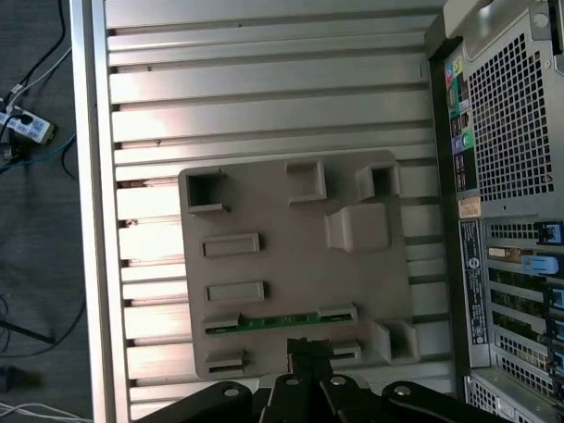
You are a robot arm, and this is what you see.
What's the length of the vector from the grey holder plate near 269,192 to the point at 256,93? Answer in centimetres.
10.3 cm.
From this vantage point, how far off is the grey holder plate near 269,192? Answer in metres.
0.364 m.
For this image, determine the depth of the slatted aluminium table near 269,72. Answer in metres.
0.377 m.
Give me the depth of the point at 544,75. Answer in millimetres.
228 mm.
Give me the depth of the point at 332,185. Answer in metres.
0.365 m.
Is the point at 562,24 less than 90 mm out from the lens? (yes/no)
No.
